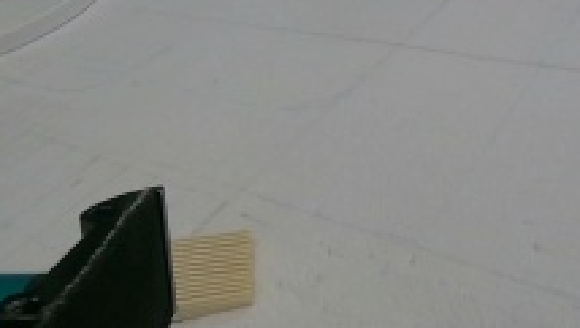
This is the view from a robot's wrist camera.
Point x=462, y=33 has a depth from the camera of 300mm.
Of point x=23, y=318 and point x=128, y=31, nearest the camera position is point x=23, y=318.
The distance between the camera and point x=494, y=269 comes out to 171mm.
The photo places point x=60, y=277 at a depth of 73mm.
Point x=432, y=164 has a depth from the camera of 217mm.
